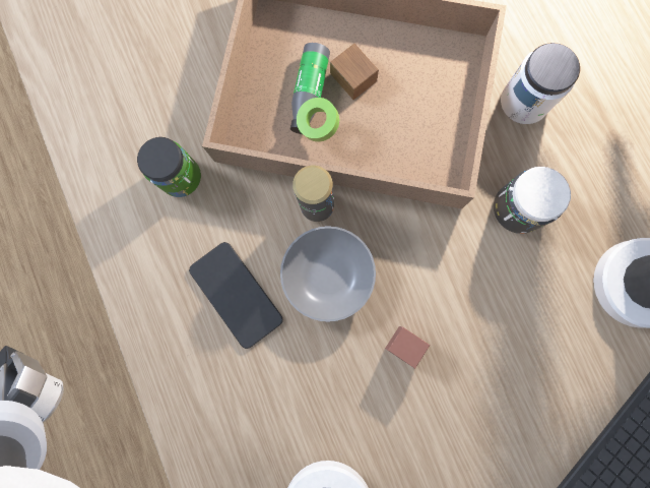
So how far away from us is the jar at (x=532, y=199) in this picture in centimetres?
69.7 cm
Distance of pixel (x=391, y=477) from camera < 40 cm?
Nope
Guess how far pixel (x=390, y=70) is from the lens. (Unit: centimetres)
83.2 cm
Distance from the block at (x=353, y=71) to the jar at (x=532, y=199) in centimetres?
32.9 cm
